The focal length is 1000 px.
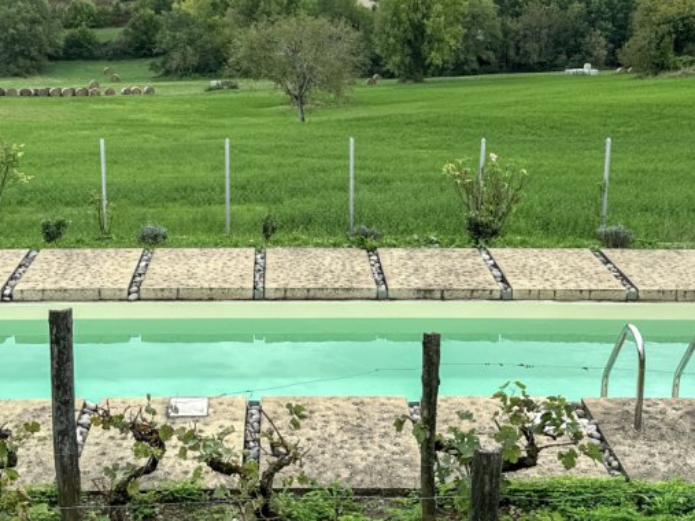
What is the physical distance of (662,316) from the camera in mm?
10208

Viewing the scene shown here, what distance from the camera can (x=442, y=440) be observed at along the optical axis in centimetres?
560

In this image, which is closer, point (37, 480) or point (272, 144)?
point (37, 480)

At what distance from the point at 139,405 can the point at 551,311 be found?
454cm

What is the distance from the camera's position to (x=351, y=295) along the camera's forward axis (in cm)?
992

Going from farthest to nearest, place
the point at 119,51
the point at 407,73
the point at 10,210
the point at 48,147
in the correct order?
the point at 119,51 > the point at 407,73 > the point at 48,147 > the point at 10,210

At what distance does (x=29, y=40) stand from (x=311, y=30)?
25.4 metres

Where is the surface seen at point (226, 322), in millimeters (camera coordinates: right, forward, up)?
(-1205, 10010, -609)

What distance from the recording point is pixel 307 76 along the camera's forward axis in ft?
103

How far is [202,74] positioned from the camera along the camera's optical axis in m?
52.9

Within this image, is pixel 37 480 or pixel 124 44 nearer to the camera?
pixel 37 480

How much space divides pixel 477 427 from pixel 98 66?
52476 mm

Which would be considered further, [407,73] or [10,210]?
[407,73]

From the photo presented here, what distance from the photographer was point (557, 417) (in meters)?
5.49

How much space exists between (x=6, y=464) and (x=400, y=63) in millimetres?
43658

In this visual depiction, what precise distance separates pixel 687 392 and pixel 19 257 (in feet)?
23.0

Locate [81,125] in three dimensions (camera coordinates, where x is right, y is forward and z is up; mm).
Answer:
(-7399, 27260, 3751)

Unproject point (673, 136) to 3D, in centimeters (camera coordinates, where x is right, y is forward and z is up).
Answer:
(725, 2248, 279)

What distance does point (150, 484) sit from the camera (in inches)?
237

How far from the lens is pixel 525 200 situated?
13.5 meters

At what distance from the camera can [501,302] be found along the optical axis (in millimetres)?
9996

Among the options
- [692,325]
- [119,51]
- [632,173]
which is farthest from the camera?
[119,51]

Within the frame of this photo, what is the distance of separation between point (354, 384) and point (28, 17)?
163 ft
